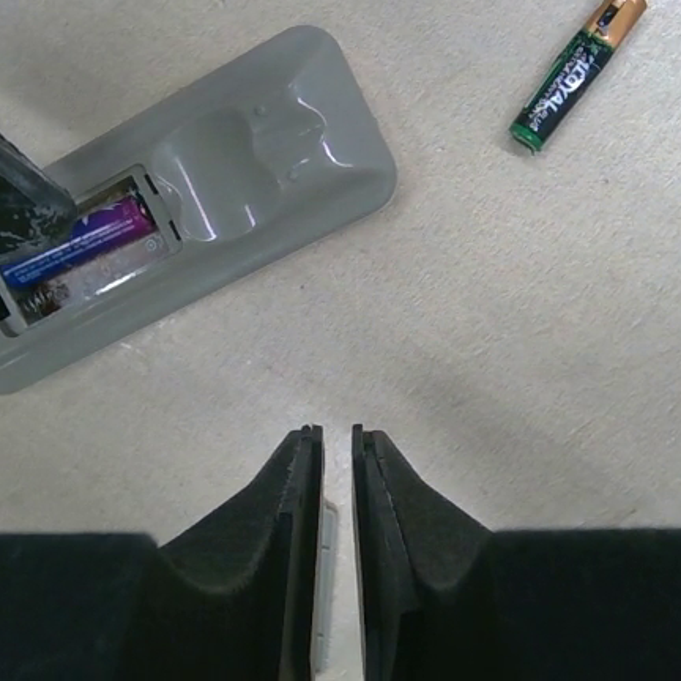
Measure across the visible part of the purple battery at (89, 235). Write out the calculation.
Actual size: about 4.2 cm
Edges: (2, 274), (147, 211)
Size in the image = sqrt((147 - 2)^2 + (274 - 211)^2) = 158 px
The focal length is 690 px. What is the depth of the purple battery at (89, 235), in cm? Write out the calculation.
Distance from the camera = focal length * actual size / size in the image = 690 * 4.2 / 158 = 18.3 cm
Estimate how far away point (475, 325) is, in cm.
18.7
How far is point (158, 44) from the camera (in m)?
0.184
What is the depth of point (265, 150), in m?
0.168
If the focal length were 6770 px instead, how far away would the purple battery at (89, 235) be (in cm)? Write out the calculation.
Distance from the camera = focal length * actual size / size in the image = 6770 * 4.2 / 158 = 180.0 cm
